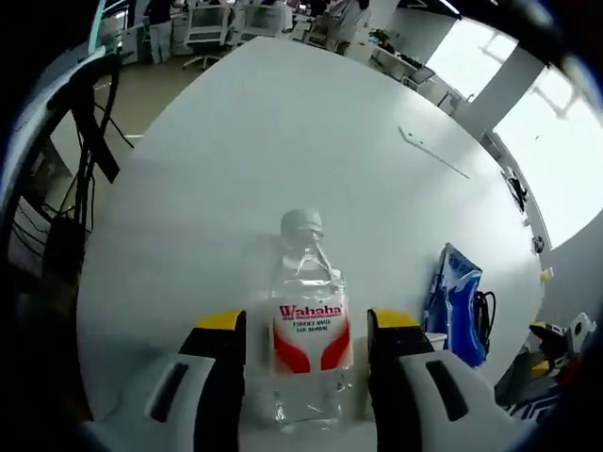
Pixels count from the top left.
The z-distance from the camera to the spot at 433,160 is 37.0 cm.
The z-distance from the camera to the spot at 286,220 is 14.7 cm.
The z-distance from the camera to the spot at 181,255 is 14.5 cm.
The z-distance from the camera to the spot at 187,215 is 16.1 cm.
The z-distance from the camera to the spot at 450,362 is 4.5 cm.
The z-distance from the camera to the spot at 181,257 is 14.4 cm.
